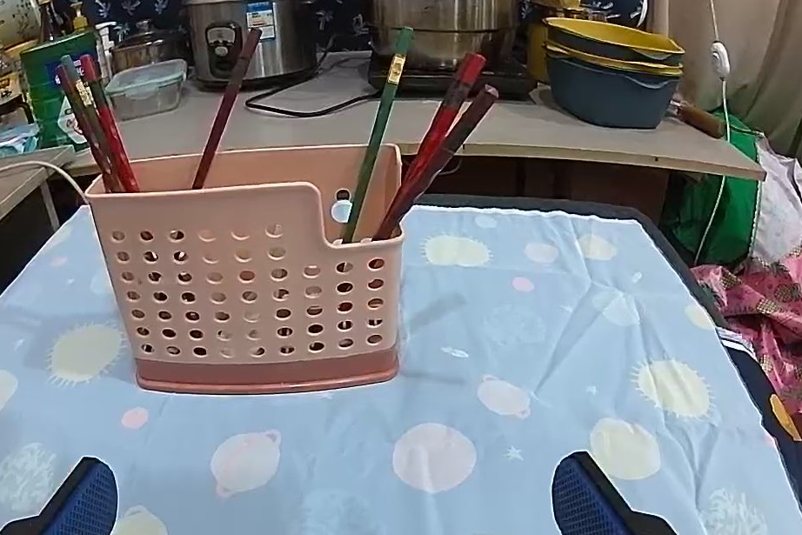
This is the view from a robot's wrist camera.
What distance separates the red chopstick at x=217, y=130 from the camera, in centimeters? 32.1 cm
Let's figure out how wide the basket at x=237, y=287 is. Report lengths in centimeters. 17.8 cm
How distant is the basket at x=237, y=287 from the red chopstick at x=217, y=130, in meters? 0.102 m
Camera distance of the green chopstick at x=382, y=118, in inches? 12.8 in
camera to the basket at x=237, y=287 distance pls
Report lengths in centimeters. 31.3 cm
